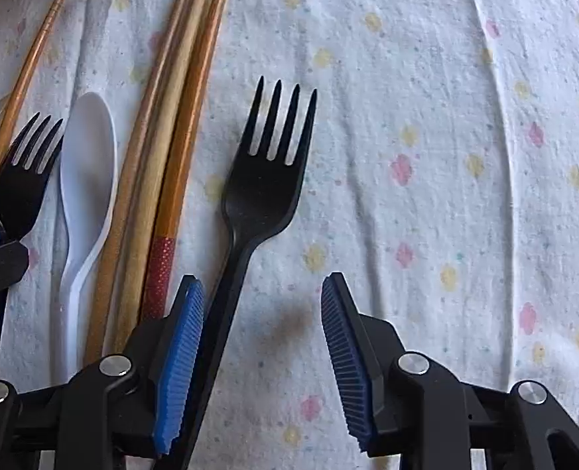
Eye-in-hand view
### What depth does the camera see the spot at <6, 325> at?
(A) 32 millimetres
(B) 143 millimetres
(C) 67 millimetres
(B) 143 millimetres

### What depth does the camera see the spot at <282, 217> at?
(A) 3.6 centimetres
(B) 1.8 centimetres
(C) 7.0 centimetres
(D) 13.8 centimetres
(D) 13.8 centimetres

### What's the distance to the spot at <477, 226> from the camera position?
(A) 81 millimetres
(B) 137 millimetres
(B) 137 millimetres

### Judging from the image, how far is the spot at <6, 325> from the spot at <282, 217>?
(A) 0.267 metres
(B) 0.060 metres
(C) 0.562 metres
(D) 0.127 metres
(D) 0.127 metres

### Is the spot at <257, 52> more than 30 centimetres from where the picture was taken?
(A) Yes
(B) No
(B) No

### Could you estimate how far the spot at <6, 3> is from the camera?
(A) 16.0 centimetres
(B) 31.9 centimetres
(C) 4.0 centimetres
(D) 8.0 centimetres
(A) 16.0 centimetres

